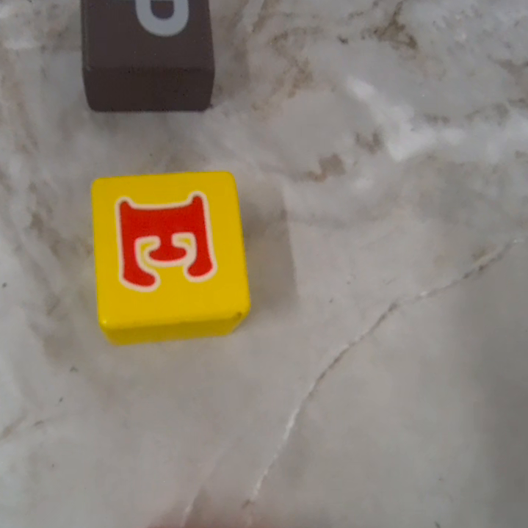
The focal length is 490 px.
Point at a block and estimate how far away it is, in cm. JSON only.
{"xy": [144, 1], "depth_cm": 11.0}
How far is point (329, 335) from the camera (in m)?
0.114
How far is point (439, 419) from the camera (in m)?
0.113
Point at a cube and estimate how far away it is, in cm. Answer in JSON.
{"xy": [168, 233], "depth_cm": 9.4}
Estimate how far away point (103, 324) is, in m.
0.090
